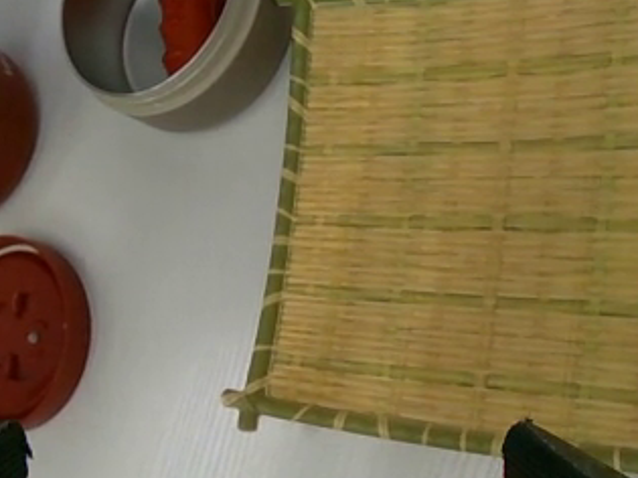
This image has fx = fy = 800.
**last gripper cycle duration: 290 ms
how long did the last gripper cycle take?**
290 ms

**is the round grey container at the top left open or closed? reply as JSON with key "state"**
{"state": "open"}

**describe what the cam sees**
A woven bamboo mat lies on a white surface, with a round grey container and reddish-brown round items to its left and black gripper tips at the bottom edge.

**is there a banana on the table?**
no, no banana

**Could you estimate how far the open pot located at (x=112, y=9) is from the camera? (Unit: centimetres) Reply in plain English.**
I'd estimate 45.1 centimetres.

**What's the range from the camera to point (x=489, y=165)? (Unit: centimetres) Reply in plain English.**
Point (x=489, y=165) sits about 35.6 centimetres away.

